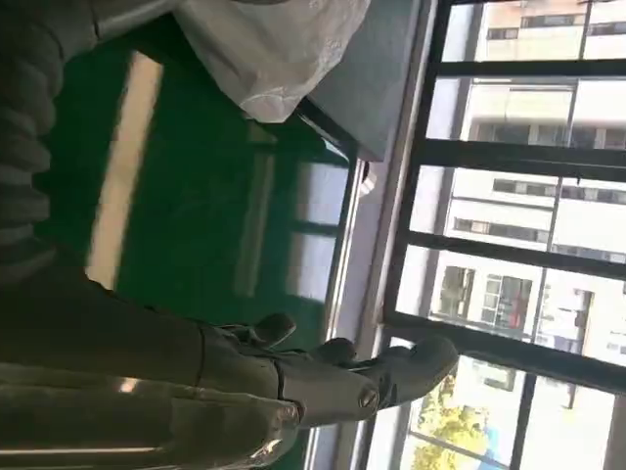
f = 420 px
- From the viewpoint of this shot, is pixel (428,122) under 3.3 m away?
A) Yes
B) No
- A
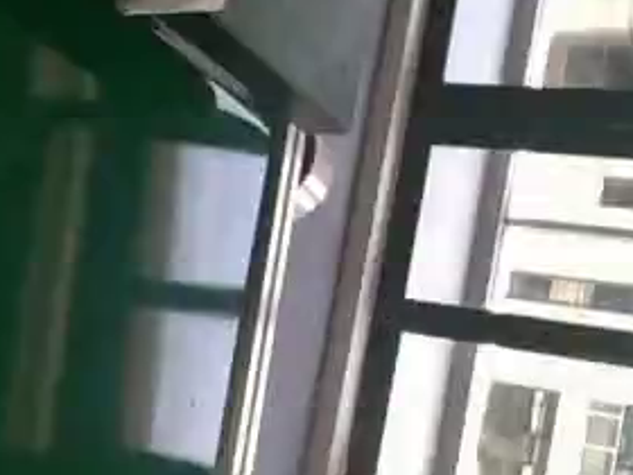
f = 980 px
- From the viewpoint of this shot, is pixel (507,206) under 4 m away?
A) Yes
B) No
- A
